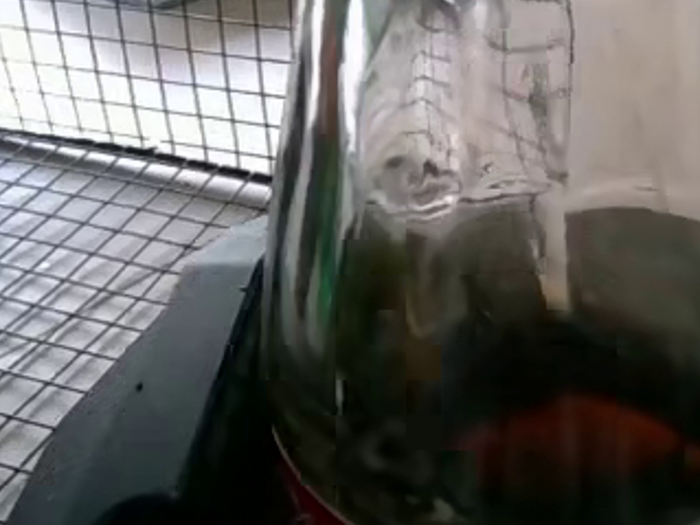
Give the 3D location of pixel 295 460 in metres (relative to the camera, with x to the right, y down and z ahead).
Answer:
(-0.004, 0.013, 0.062)

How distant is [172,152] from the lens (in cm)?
32.5

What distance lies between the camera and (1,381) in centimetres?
23.0

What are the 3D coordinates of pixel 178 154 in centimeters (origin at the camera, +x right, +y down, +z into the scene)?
(-6.1, -4.0, 32.3)

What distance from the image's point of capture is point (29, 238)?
28.4 cm

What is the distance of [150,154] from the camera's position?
1.075 feet

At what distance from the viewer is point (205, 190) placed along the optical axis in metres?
0.309

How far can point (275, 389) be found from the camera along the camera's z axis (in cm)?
6.4

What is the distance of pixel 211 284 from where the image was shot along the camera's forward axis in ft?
0.242

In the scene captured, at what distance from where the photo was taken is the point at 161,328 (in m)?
0.072

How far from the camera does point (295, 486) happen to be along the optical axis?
63 mm
